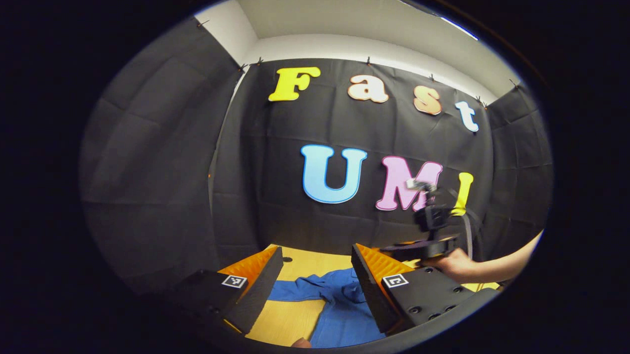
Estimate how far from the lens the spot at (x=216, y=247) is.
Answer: about 0.726 m
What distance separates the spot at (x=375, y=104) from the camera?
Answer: about 0.762 m
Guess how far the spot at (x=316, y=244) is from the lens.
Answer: about 0.798 m
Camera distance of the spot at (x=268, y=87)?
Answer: about 0.824 m
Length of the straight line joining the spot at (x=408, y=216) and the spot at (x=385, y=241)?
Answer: about 0.200 m
